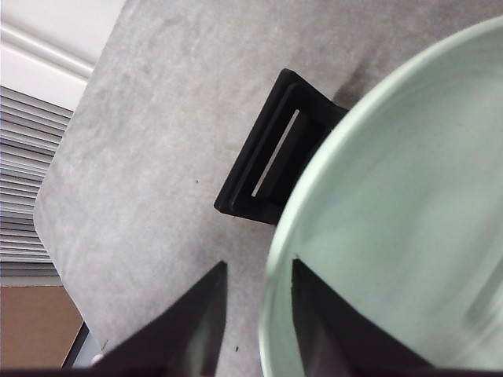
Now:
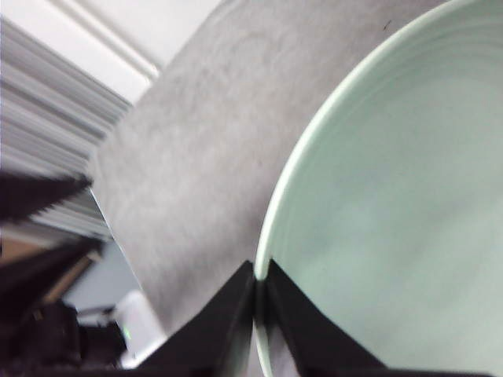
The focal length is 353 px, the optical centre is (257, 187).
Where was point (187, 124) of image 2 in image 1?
[117, 145]
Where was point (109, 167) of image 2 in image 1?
[52, 209]
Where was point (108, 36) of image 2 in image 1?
[52, 55]
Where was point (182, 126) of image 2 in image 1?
[113, 148]
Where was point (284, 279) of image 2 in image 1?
on the gripper
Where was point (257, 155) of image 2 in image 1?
[192, 170]
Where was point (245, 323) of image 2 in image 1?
on the gripper
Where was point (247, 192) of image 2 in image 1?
[188, 219]
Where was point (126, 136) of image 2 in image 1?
[63, 170]
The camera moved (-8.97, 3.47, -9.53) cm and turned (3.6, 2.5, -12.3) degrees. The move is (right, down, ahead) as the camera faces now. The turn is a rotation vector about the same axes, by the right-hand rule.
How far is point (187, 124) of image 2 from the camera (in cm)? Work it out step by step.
In image 1: (117, 145)
Lens distortion: small
Corrected for the turn = (117, 145) rotated by (-3.6, -2.5, 12.3) degrees = (110, 136)
Parallax in x = 110 − 187 = -77 px
Pixels from centre = 110 − 257 = -147 px
Depth = (focal length × move right − pixels from centre × move ahead) ÷ parallax = (353 × (-8.97) − (-147) × (-9.53)) ÷ (-77) = (-3166.41 − 1400.91) ÷ (-77) = -4567.32 ÷ (-77) = 59.3 cm
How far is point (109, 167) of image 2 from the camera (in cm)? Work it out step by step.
In image 1: (52, 209)
Lens distortion: small
Corrected for the turn = (52, 209) rotated by (-3.6, -2.5, 12.3) degrees = (28, 185)
Parallax in x = 28 − 109 = -81 px
Pixels from centre = 28 − 257 = -229 px
Depth = (focal length × move right − pixels from centre × move ahead) ÷ parallax = (353 × (-8.97) − (-229) × (-9.53)) ÷ (-81) = (-3166.41 − 2182.37) ÷ (-81) = -5348.78 ÷ (-81) = 66.0 cm
